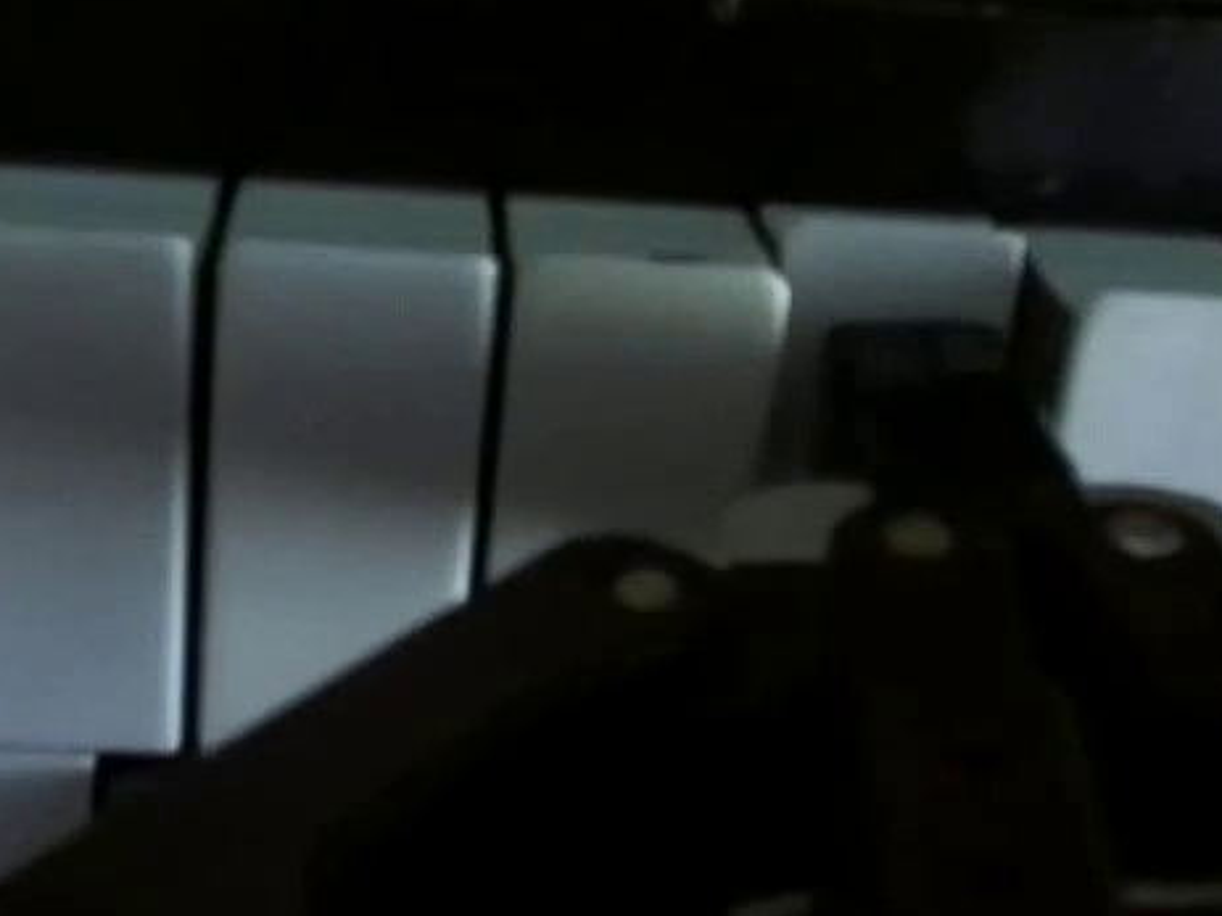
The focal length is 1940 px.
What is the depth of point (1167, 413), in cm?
16.1
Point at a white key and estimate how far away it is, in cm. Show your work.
Position in the image: (357, 262)
Edges: (210, 461), (479, 480)
Apparent span = √((479 - 210)² + (480 - 461)²) = 270 px
Real span ≈ 2.2 cm
Distance from the camera = focal length × real span / apparent span = 1940 × 2.2 / 270 = 15.8 cm
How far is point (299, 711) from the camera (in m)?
0.108
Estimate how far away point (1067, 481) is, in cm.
14.0
